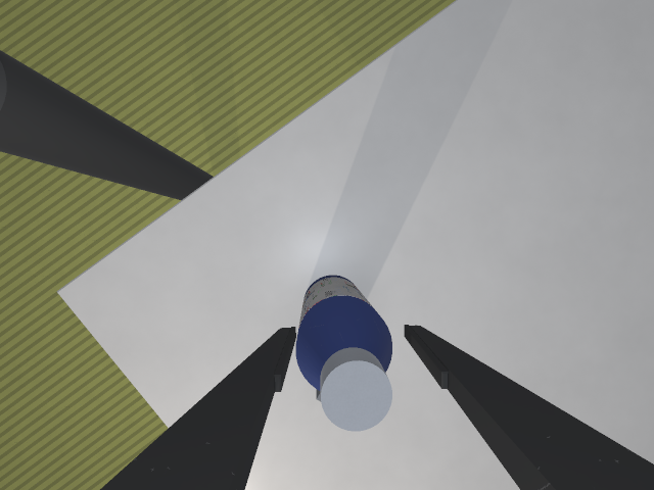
1. Depth reading at the bottle at (351, 368)? Report lengths in inches.
4.3 in or so.
2. Of the spot at pixel (275, 61) and the spot at pixel (227, 287), which one is farther from the camera?
Probably the spot at pixel (275, 61).
3. Which is farther from the spot the photo was taken from, the spot at pixel (606, 355) or the spot at pixel (31, 381)?
I think the spot at pixel (31, 381).
4. Camera distance of the spot at pixel (106, 402)? Report lengths in inches.
Close to 38.7 in.
5. From this vantage point, how far off is the spot at pixel (527, 28)? Report lengths in inches.
Estimated at 10.3 in.
6. Estimate the distance between the camera and the spot at pixel (157, 45). Report lengths in inches.
I'd say 37.4 in.
7. Please determine how far apart the spot at pixel (106, 402) and the bottle at (351, 368) are. Report lengths in inches.
About 51.7 in apart.
